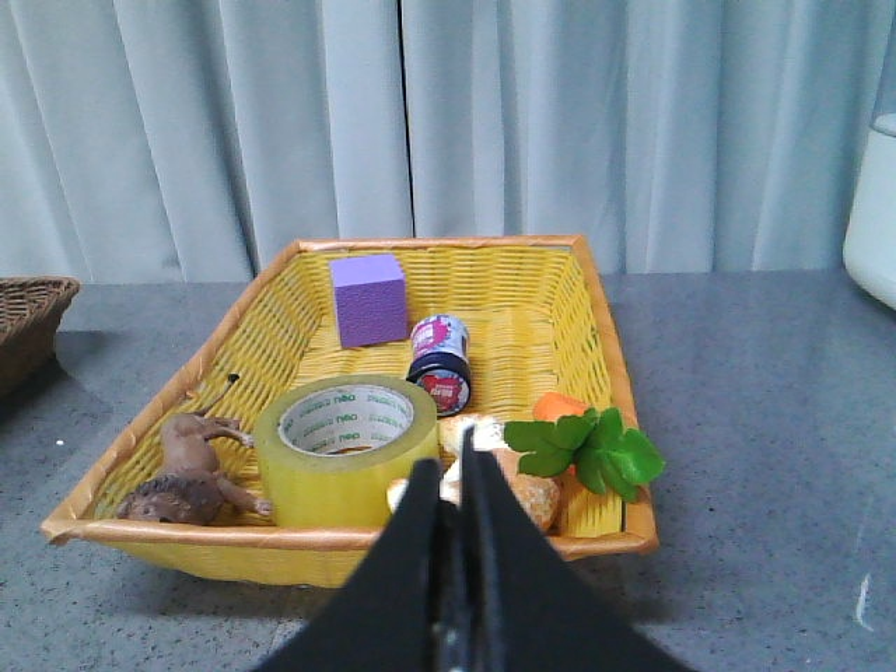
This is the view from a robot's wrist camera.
Locate the yellow basket @ (604, 350) first; is the brown toy animal on its left or right side in the image? left
The small pink-and-black container @ (443, 364) is fixed in place; which horizontal direction should the yellow basket @ (604, 350) be shifted to reach it? left
To place the yellow basket @ (604, 350) at the brown toy animal, would a person move it down or up in the picture? down
From what you can see on screen, is the small pink-and-black container @ (443, 364) up or down from the brown toy animal? up
Would the fingertips undershoot the level of the brown toy animal were the gripper moved 48 cm forward along its axis? (Y/N) N.
